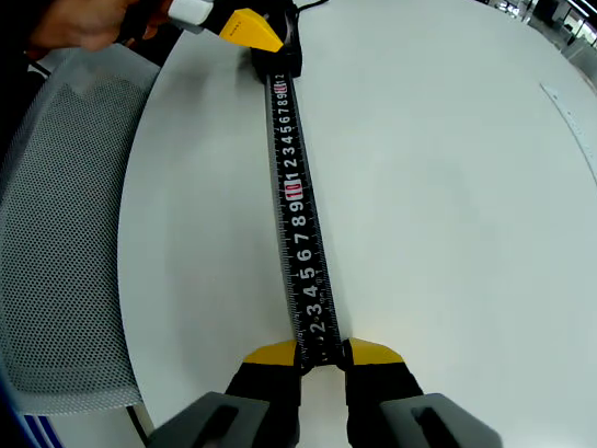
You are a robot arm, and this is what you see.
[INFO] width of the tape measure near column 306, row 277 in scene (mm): 23
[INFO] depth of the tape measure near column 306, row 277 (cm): 12.3
